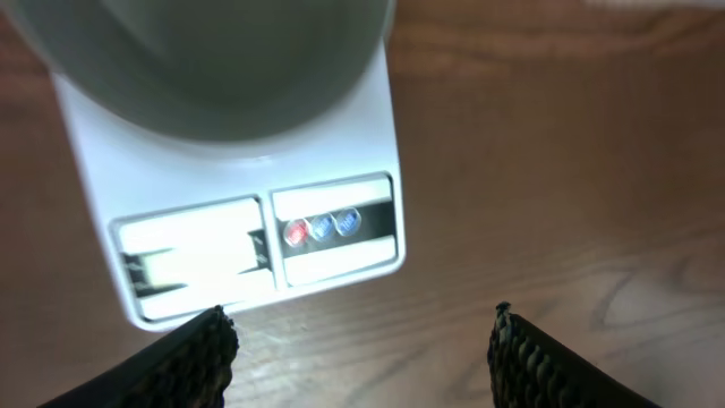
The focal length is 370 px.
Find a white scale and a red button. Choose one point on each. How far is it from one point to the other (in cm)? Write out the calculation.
White scale: pixel (247, 224), depth ≈ 19.0 cm
Red button: pixel (296, 230), depth ≈ 19.9 cm
Offset across the image ≈ 2.4 cm
Depth offset = 19.9 − 19.0 = 0.9 cm
Straight-line distance = √(offset across the image² + depth offset²) = √(2.4² + 0.9²) = 2.6 cm
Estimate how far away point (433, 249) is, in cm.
24.8
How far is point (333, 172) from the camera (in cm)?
19.9
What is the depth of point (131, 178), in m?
0.17
